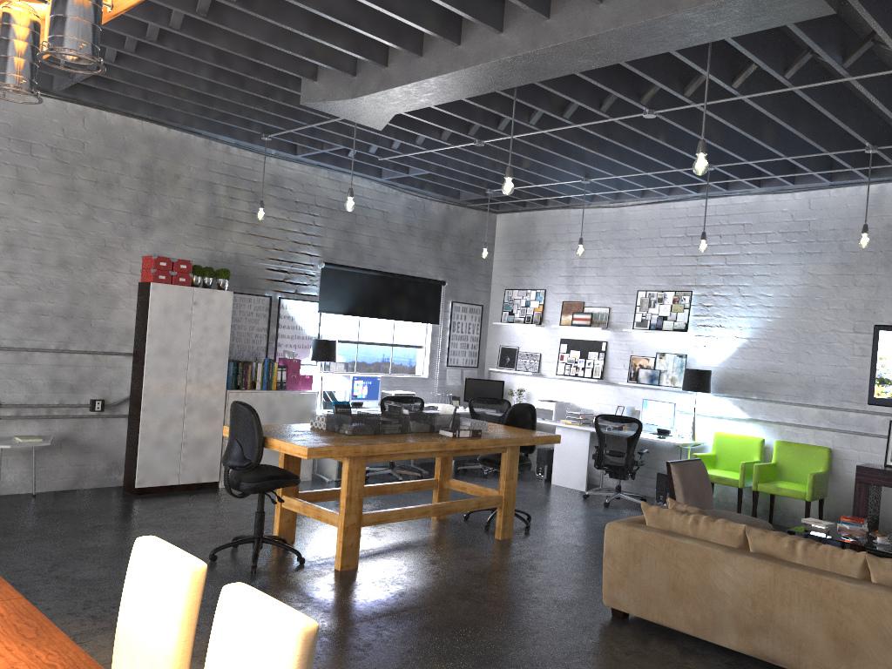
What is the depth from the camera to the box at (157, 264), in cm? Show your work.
Opposite edges: (142, 262), (172, 264)
Physical size across the line of sight ≈ 29.9 cm
Size in pixels = √((172 - 142)² + (264 - 262)²) = 30 px
Focal length ≈ 770 px
Distance from the camera = focal length · physical size / size in pixels = 770 · 29.9 / 30 = 767.4 cm
